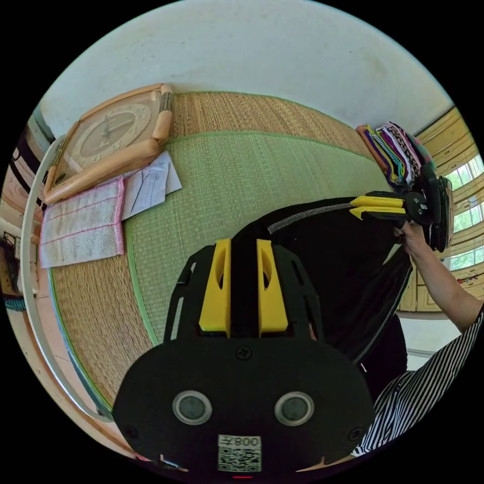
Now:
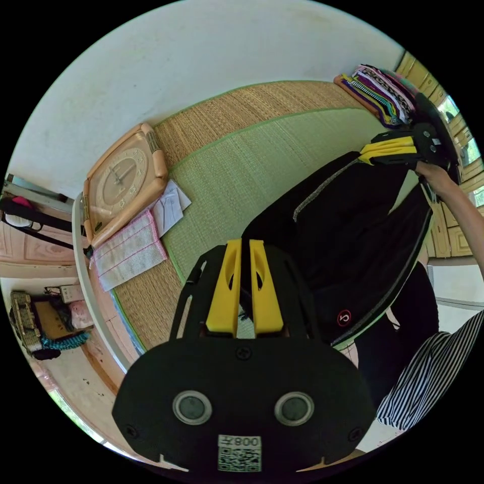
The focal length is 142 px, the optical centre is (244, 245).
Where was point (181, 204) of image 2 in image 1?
[167, 184]
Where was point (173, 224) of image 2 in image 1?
[147, 207]
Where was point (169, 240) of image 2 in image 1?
[133, 228]
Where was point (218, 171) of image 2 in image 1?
[228, 163]
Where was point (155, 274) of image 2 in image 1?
[101, 270]
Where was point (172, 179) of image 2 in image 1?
[168, 151]
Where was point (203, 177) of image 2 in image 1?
[207, 162]
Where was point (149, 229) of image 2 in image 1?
[113, 203]
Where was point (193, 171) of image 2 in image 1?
[198, 152]
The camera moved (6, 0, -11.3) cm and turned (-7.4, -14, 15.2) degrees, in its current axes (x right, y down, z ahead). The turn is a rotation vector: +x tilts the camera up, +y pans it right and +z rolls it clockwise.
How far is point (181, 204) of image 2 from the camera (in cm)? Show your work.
Match in image 1: (167, 184)
Lens distortion: too large to triangulate
Estimated depth ≈ 39.7 cm
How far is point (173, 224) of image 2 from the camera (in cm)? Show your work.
Match in image 1: (147, 207)
Lens distortion: too large to triangulate
Estimated depth ≈ 39.1 cm
